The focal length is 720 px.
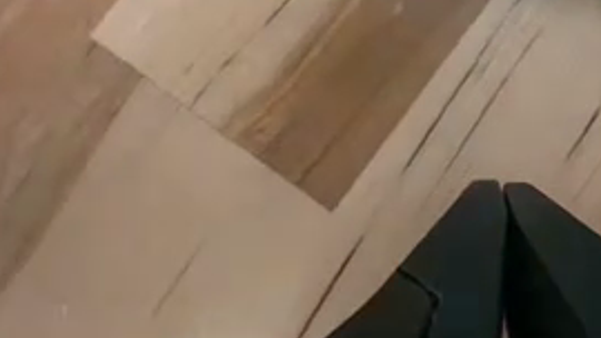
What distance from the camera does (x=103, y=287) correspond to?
117 millimetres

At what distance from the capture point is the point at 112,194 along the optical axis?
11.5 cm

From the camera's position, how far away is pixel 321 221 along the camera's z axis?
11.3 centimetres

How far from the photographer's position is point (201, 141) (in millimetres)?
114

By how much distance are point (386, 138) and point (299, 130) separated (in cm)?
1.3

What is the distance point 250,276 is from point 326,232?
13 mm

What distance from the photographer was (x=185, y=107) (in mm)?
113

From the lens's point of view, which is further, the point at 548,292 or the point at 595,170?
the point at 595,170

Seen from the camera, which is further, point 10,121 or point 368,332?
point 10,121

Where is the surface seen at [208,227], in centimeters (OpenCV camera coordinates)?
(-1.3, 0.9, 11.5)

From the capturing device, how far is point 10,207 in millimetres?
117

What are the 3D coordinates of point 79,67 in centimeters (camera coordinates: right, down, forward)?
(-3.2, -1.5, 11.4)

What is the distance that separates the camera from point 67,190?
116 millimetres

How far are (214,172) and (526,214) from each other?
4.8cm

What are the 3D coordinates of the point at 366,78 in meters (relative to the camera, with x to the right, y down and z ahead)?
(0.010, -0.014, 0.111)

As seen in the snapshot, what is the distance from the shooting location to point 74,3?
113mm

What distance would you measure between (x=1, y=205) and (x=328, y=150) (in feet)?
0.158

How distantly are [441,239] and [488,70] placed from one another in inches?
1.50

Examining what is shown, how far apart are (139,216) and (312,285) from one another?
0.028 meters

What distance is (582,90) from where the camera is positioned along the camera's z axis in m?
0.108
